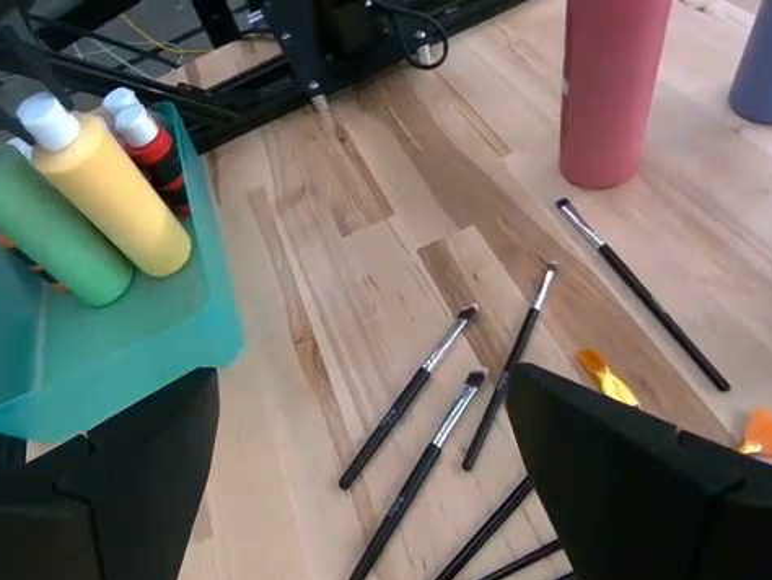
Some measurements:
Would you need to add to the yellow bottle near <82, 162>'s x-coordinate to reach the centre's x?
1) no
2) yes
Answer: 2)
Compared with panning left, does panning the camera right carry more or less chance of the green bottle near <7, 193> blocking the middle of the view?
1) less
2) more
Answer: 1)
